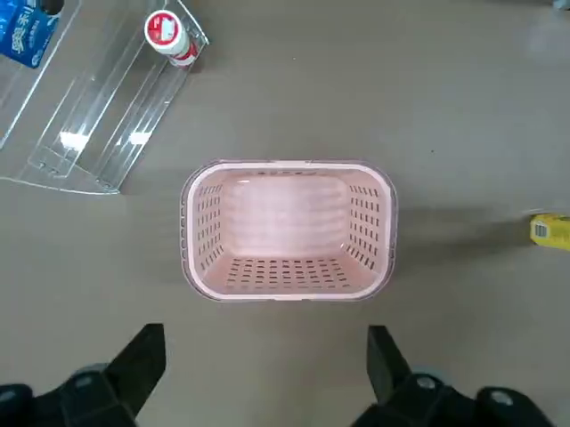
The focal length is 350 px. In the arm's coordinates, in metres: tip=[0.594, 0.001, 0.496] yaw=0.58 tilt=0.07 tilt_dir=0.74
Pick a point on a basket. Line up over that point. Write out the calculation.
Basket: at (289, 165)
Going straight down, the gripper lands at: (269, 214)
Offset right in the image ≈ 0.029 m
Offset up in the image ≈ 0.085 m
Image right, in the arm's axes = (cos(yaw), sin(yaw)) = (cos(0.58), sin(0.58)) = (0.836, 0.548)
Image up, in the arm's axes = (-sin(yaw), cos(yaw)) = (-0.548, 0.836)
Move = offset right × image right + offset up × image up = 0.029 × (0.836, 0.548) + 0.085 × (-0.548, 0.836) = (-0.022, 0.087) m
New position = tip + move = (0.594, 0.001) + (-0.022, 0.087) = (0.572, 0.088) m
Length of the move = √((-0.022)² + 0.087²) = 0.090 m
Lined up already (within 0.02 m)? 0.090 ≥ 0.02, so no
